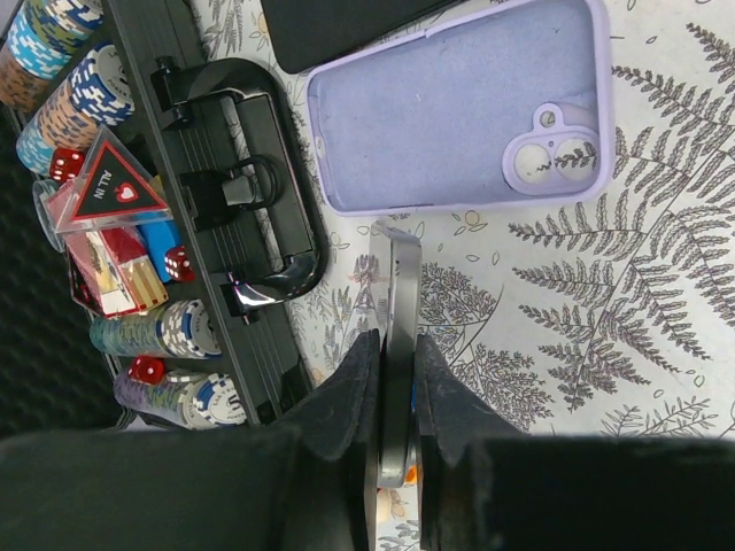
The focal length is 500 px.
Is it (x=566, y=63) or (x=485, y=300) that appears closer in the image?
(x=566, y=63)

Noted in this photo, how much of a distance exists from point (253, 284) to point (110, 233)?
0.102 metres

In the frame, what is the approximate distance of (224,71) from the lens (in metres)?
0.274

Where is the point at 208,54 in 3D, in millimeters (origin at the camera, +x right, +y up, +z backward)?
(-100, 140, -321)

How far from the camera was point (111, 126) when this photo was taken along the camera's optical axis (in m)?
0.317

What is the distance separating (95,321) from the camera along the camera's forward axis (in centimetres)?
41.3

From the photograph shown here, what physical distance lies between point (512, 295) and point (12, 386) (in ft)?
1.525

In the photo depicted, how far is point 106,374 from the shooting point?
472 millimetres

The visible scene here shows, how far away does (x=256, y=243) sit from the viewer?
319mm

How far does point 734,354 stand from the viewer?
167mm

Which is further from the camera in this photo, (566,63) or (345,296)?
(345,296)

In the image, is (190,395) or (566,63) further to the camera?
(190,395)

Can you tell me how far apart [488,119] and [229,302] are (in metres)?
0.181

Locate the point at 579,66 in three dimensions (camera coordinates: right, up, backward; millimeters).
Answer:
(77, 77, -174)

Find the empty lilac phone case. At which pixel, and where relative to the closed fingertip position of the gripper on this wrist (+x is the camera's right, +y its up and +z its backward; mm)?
(459, 103), offset (29, 94, -62)

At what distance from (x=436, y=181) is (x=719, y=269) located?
0.121 meters

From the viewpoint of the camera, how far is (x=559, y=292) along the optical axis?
0.206m

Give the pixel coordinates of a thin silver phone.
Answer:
[402,286]

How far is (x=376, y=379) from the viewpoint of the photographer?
10.4 centimetres
